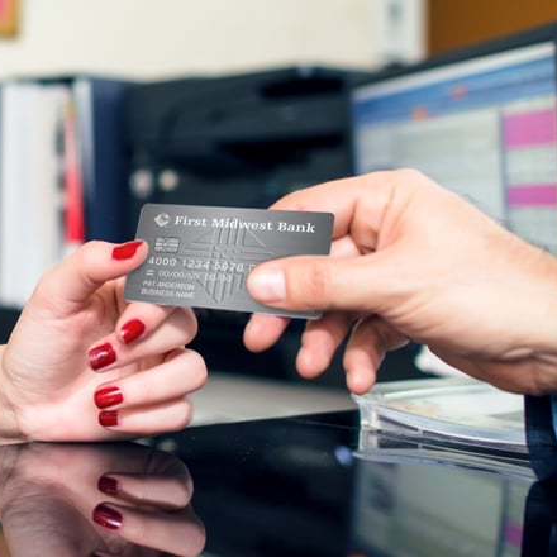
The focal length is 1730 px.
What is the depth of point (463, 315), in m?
0.739
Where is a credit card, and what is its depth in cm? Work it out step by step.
Location: (220, 253)
Opposite edges: (127, 276), (329, 236)
Span in the image = √((329 - 127)² + (276 - 236)²) = 206 px
True span ≈ 8.9 cm
Depth = focal length × true span / span in the image = 1730 × 8.9 / 206 = 74.7 cm
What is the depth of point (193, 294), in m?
0.745
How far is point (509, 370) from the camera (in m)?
0.762
